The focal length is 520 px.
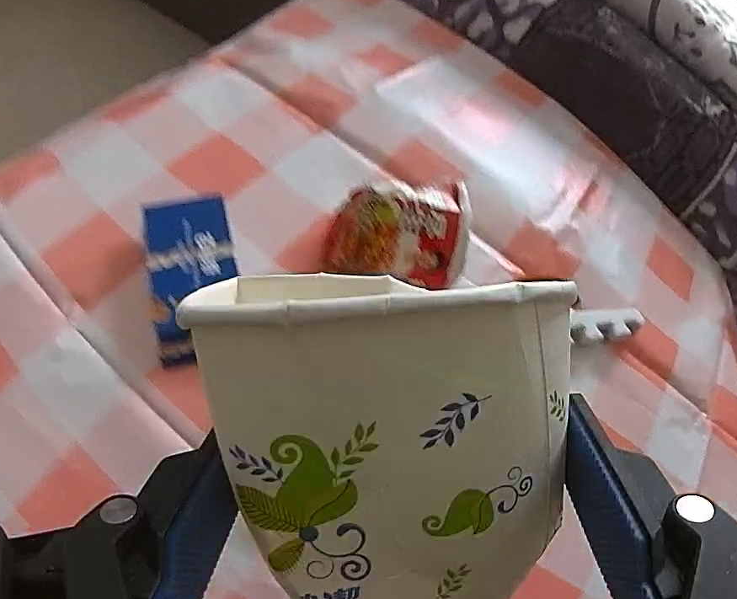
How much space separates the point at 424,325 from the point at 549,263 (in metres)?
0.329

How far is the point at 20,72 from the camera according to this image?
74.4cm

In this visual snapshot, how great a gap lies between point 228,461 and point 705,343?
0.445 metres

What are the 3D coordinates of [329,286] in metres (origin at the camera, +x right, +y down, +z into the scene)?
(-0.007, -0.002, 0.099)

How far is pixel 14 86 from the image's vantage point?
725 millimetres

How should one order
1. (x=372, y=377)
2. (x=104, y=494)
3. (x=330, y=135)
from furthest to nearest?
(x=330, y=135) → (x=104, y=494) → (x=372, y=377)

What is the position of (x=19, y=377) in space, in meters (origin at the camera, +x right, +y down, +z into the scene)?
(-0.204, 0.047, 0.252)

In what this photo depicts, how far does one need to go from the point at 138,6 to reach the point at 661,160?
1.040 m

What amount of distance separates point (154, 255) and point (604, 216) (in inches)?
14.73

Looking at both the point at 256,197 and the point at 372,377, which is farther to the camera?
the point at 256,197

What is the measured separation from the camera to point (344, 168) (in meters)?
0.390

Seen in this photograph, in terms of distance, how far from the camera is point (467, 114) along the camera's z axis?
459 millimetres

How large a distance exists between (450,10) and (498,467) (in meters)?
0.582

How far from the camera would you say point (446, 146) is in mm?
423

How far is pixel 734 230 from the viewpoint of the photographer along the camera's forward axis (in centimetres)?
48.0

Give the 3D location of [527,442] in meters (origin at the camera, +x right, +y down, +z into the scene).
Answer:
(0.030, 0.028, 0.094)

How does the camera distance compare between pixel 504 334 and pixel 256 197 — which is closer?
pixel 504 334

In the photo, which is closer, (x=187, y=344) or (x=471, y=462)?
(x=471, y=462)

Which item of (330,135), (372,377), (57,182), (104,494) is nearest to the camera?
(372,377)

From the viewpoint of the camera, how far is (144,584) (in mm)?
67

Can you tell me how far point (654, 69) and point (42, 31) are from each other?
108.9 centimetres

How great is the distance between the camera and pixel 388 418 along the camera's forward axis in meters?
0.089

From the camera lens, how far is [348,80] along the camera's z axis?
0.438 meters
